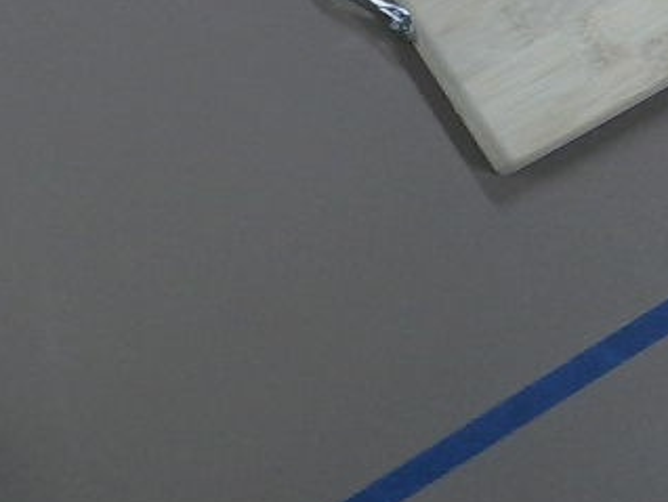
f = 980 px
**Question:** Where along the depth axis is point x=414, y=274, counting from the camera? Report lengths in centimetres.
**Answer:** 34.3 centimetres

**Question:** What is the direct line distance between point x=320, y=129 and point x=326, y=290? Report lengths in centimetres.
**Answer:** 5.8 centimetres

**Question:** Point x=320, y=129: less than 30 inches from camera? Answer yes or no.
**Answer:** yes

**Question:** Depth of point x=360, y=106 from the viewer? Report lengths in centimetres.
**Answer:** 34.9 centimetres

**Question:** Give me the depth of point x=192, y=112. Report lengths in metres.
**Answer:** 0.345 metres

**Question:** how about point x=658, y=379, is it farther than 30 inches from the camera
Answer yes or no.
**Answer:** no

